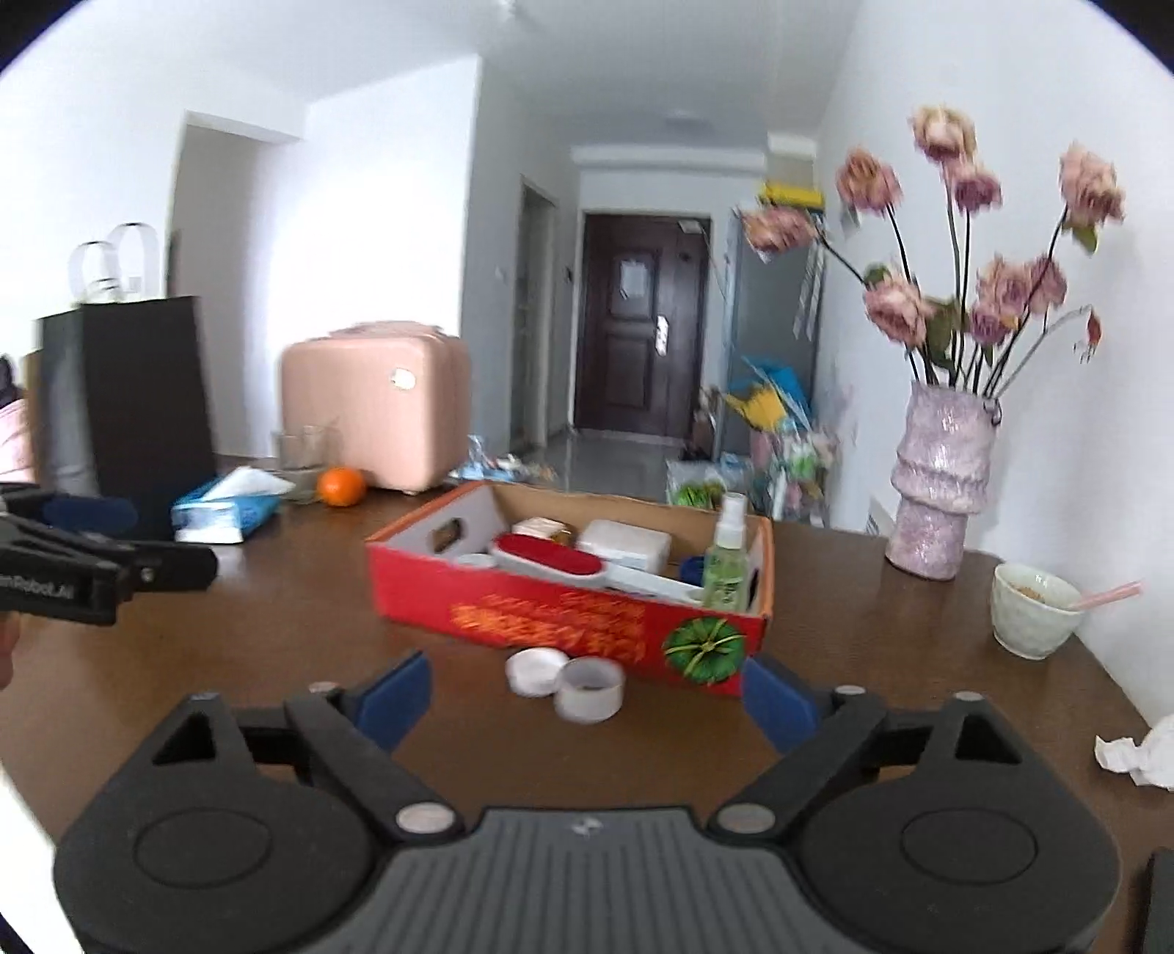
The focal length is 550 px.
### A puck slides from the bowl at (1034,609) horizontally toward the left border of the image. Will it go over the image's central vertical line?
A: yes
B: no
A

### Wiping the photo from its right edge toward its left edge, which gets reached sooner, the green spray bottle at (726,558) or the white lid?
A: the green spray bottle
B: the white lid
A

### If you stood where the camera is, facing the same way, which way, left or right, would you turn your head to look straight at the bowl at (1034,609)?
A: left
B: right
B

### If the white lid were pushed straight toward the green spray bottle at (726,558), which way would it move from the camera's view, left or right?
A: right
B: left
A

